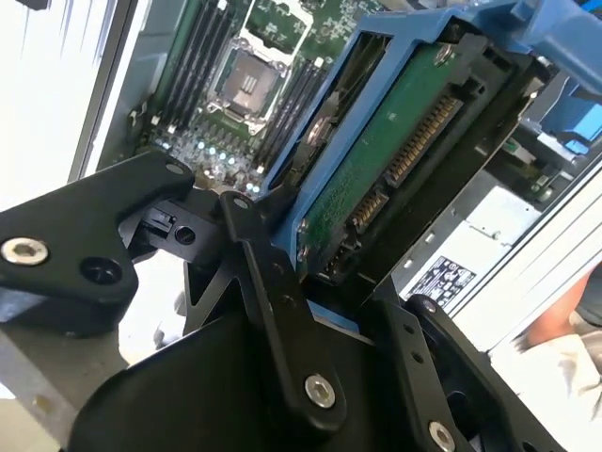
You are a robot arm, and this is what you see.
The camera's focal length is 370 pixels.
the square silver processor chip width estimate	5 centimetres
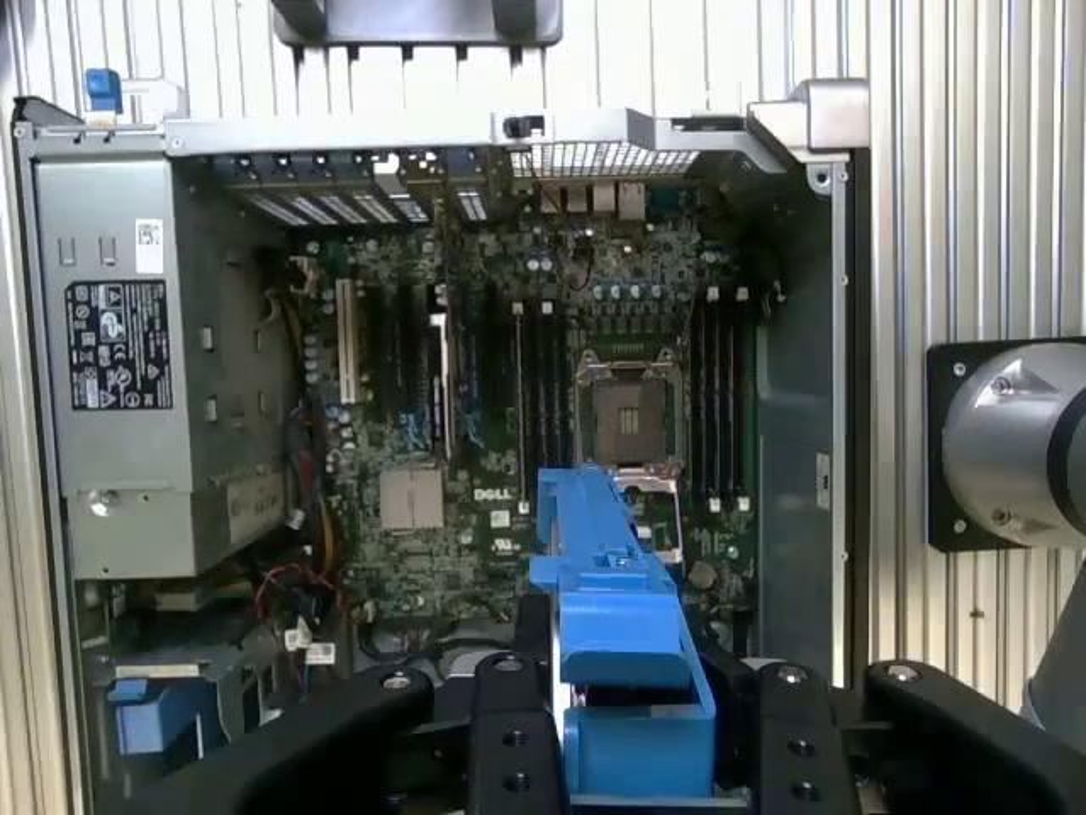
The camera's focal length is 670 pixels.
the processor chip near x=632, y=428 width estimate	5 centimetres
